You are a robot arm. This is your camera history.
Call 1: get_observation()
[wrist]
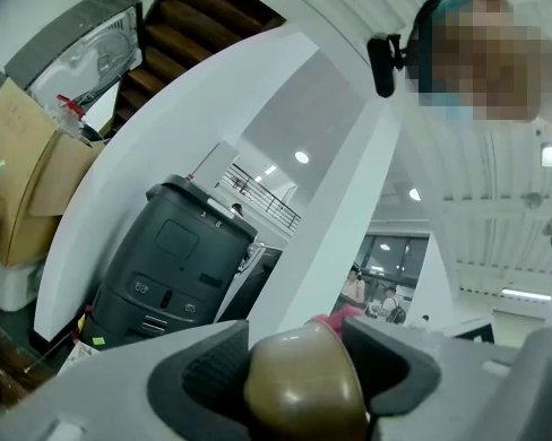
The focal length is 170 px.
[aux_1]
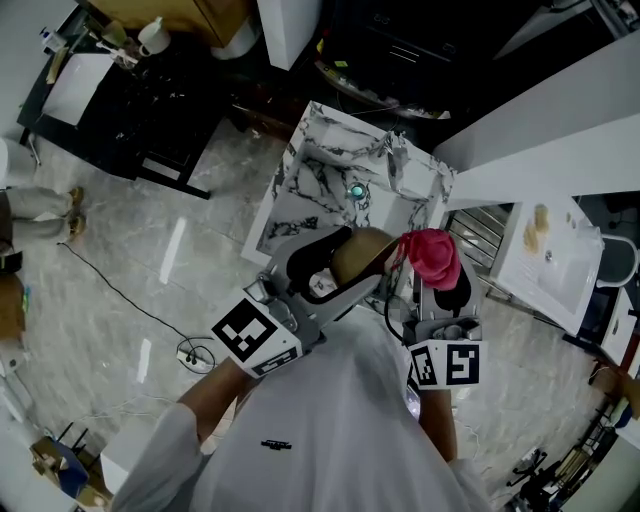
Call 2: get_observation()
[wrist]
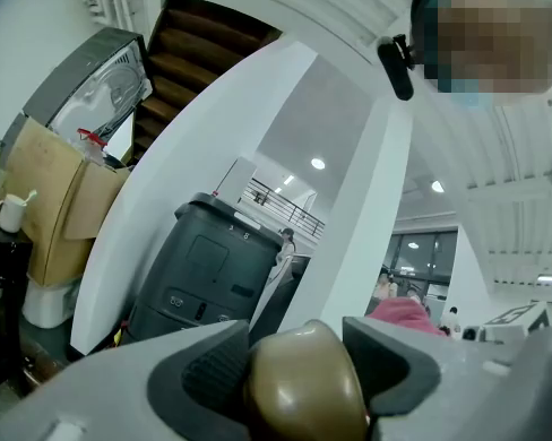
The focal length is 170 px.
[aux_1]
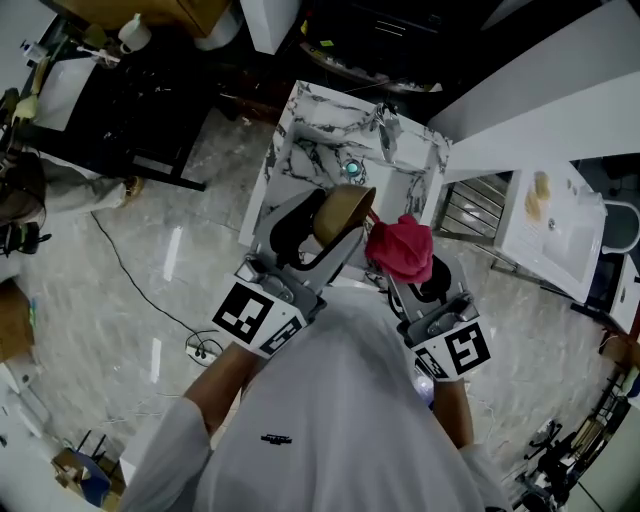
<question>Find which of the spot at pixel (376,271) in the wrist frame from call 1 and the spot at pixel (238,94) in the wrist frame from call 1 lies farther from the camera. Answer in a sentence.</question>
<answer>The spot at pixel (376,271) in the wrist frame from call 1 is further.</answer>
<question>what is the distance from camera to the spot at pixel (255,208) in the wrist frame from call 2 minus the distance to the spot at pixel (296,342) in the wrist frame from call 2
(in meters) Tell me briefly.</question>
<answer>by 5.78 m</answer>
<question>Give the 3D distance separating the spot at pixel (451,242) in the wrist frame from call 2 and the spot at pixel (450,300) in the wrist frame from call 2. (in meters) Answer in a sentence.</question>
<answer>It comes to 2.00 m.</answer>
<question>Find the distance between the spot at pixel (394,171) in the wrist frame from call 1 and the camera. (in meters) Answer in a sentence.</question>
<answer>It's 4.06 m away.</answer>
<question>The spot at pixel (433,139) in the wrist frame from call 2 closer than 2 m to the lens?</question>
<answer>Yes.</answer>
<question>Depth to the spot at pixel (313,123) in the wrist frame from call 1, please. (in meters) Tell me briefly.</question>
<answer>Around 4.00 m.</answer>
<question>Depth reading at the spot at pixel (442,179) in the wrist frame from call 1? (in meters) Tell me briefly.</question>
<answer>1.36 m.</answer>
